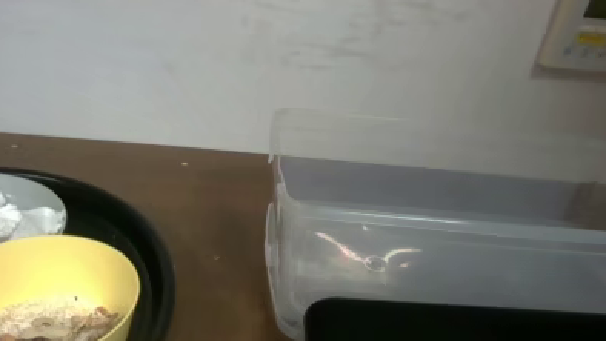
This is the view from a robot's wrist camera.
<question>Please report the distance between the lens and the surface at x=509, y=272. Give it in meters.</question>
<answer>0.326 meters.</answer>
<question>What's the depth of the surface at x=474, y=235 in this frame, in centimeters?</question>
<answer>30.6 centimeters.</answer>
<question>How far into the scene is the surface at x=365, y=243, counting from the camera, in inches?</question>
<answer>12.0 inches.</answer>
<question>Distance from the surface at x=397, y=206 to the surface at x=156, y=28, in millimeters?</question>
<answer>325 millimeters.</answer>
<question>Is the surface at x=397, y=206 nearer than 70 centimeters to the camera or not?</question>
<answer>Yes.</answer>
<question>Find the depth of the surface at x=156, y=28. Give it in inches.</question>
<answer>21.8 inches.</answer>
